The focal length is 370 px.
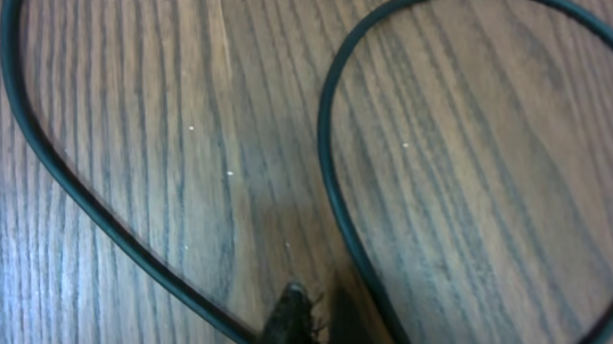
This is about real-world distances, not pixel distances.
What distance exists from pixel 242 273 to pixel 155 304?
2.8 cm

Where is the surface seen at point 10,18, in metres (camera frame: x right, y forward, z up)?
(-0.098, 0.126, 0.051)

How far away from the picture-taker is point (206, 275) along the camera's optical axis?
118 mm

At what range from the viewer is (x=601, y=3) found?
0.137 meters

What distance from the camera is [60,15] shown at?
129 mm

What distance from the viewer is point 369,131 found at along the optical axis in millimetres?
126

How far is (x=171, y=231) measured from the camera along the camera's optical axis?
4.69 inches

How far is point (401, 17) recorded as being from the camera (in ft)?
0.436

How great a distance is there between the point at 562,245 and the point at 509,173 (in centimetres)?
3.0

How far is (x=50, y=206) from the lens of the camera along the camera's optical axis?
4.70 inches

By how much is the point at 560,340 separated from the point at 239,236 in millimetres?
111

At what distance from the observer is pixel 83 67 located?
12.6cm

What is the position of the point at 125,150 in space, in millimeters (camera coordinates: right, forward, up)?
(-58, 123, 7)

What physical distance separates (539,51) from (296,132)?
9.7cm

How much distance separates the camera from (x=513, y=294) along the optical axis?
0.119m

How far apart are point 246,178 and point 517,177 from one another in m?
0.094

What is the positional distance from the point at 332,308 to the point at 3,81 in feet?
0.409

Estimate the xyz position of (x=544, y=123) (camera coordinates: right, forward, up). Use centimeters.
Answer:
(8.6, 12.9, 1.8)
